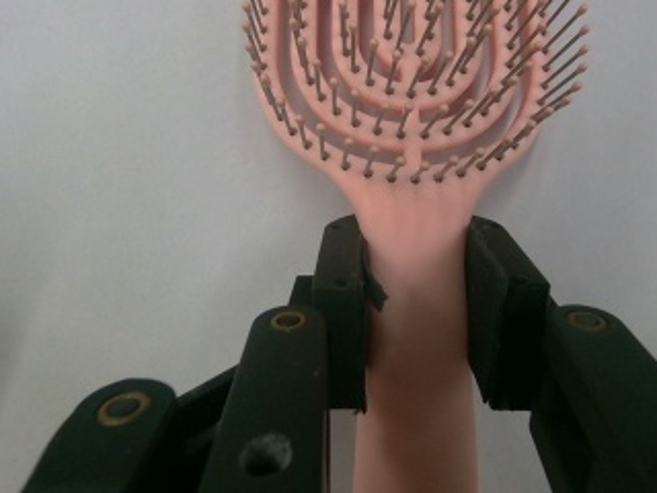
Nearer to camera: the spot at (11, 109), or the spot at (540, 317)?
Answer: The spot at (540, 317)
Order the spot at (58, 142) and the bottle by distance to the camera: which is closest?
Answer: I don't see a bottle.
Is a handle in the frame? (Y/N)
Answer: Y
Can you tell me which is farther away, the spot at (319, 72) or the spot at (565, 294)?
Answer: The spot at (565, 294)
